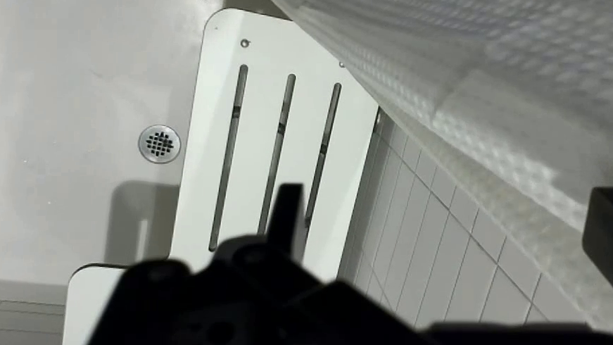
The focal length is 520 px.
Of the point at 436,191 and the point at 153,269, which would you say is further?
the point at 436,191

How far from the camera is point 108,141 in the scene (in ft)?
4.529

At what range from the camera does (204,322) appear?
0.371 feet

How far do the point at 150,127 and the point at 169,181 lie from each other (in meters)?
0.156

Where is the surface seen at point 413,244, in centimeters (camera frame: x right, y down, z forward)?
(16.9, 11.4, 81.0)

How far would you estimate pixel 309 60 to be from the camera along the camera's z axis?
2.929ft

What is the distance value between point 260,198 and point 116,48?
0.616m

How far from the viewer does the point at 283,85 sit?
90.5cm

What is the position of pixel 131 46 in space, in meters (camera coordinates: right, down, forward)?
(-0.433, -0.314, 1.313)

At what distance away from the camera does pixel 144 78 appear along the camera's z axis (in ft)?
4.397

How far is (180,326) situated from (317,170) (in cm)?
88.1

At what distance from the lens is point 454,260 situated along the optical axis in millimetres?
687

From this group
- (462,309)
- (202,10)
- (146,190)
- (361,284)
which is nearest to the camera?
(462,309)

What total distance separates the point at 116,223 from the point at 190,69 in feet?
1.535

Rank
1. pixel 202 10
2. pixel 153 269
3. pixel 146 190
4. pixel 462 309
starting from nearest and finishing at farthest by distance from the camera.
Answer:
pixel 153 269, pixel 462 309, pixel 202 10, pixel 146 190

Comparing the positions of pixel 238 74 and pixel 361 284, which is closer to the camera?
pixel 238 74

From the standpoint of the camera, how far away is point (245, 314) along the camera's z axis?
0.115 metres

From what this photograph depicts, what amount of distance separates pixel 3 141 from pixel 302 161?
837mm

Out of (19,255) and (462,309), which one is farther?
(19,255)

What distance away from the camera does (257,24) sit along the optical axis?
86.1 centimetres

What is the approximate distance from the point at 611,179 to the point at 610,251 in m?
0.035

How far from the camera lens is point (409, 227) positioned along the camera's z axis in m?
0.838

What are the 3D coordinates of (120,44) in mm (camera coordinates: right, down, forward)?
(-457, -319, 1308)
